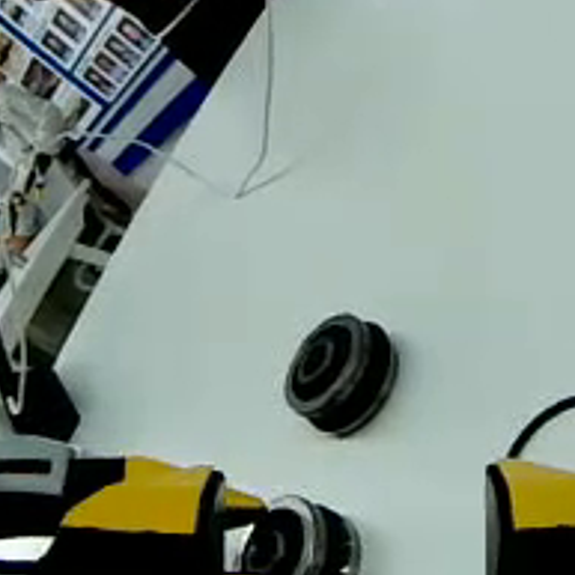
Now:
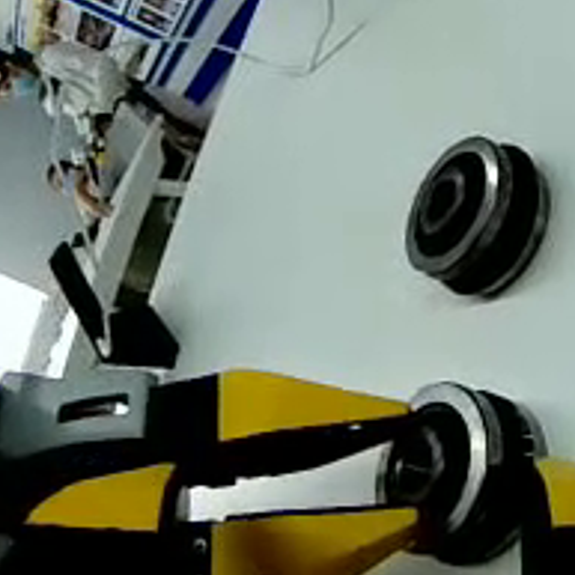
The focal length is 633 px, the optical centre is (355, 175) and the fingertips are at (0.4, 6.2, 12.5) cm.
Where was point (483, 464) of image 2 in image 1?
[310, 558]
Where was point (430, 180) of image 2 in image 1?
[309, 341]
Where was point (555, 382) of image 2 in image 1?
[377, 509]
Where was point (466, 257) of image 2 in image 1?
[326, 406]
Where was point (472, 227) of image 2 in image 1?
[333, 385]
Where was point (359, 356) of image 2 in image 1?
[234, 461]
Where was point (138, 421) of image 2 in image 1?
[58, 483]
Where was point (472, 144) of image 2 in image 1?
[344, 319]
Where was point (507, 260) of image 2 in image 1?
[356, 413]
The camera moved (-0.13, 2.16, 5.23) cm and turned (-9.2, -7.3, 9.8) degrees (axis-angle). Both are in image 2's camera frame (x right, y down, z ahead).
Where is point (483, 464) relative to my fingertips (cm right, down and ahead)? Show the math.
Match in image 1: (310, 558)
Lens distortion: too large to triangulate
Estimated depth ≈ 11.6 cm
Right of the camera ≈ 2.6 cm
Down from the camera ≈ 5.8 cm
From the fingertips = (right, down, depth) - fingertips = (2.6, 5.8, 11.6) - (0.4, 6.2, 12.5) = (2.2, -0.4, -0.9) cm
Between the fingers? maybe
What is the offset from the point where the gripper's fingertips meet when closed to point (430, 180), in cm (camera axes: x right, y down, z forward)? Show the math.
Match in image 1: (309, 341)
Lens distortion: too large to triangulate
Estimated depth ≈ 18.3 cm
Right of the camera = (x - centre x) * depth / focal length = (430 - 355) * 18.3 / 633 = 2.2 cm
Down from the camera = (y - centre y) * depth / focal length = (180 - 175) * 18.3 / 633 = 0.1 cm
From the fingertips = (right, down, depth) - fingertips = (2.2, 0.1, 18.3) - (0.4, 6.2, 12.5) = (1.8, -6.1, 5.8) cm
Between the fingers? no
